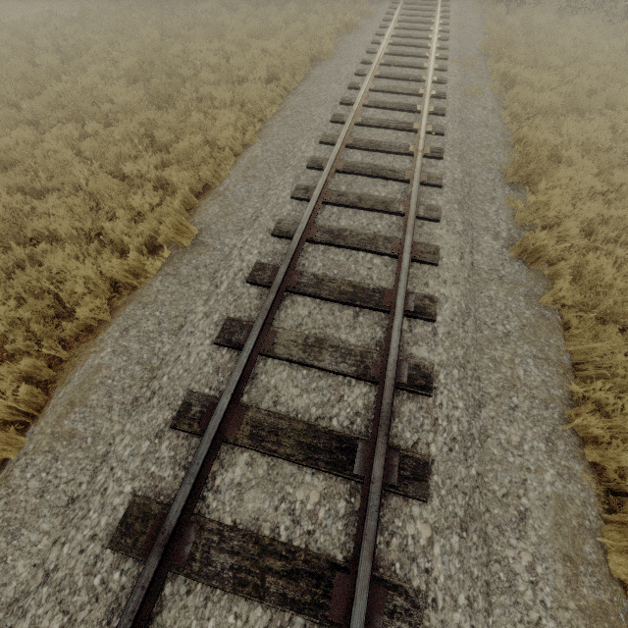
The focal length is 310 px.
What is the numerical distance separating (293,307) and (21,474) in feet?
10.5

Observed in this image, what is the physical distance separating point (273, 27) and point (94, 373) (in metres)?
14.6

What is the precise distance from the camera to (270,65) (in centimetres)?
969

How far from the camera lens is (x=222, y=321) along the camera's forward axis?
12.8 ft

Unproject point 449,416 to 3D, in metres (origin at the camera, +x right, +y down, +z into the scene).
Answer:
(1.40, 1.05, 3.23)

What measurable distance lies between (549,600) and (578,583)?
32 centimetres

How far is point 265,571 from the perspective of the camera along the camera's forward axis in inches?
96.3

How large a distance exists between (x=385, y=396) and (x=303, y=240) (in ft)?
8.53

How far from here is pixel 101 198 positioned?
615 centimetres

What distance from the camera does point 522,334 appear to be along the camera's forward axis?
13.1ft

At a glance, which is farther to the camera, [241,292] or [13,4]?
[13,4]

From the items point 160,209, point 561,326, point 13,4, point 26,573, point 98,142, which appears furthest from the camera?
point 13,4

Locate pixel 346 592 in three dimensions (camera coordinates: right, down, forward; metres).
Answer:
(0.25, 2.10, 2.37)

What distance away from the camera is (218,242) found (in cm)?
496

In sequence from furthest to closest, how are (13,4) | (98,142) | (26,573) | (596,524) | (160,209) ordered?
(13,4), (98,142), (160,209), (596,524), (26,573)

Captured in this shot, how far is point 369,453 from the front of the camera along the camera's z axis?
115 inches

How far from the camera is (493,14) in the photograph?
13281 mm

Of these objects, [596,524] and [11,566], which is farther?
[596,524]

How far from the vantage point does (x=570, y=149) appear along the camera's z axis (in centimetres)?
675

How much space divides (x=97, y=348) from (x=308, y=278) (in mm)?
2819

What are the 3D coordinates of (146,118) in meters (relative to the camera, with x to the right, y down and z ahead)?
(-4.08, -4.77, 7.65)

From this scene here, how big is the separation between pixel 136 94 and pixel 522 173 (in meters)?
9.70

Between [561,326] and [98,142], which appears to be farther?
[98,142]
